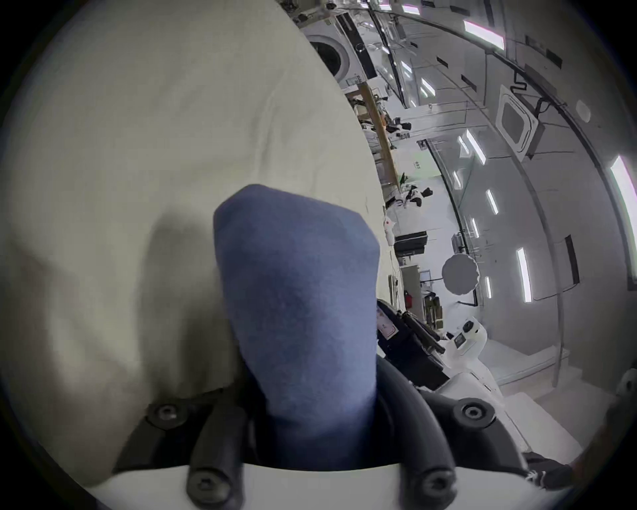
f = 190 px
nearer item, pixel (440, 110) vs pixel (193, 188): pixel (193, 188)
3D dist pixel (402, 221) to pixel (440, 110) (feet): 15.0
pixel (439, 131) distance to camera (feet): 16.3
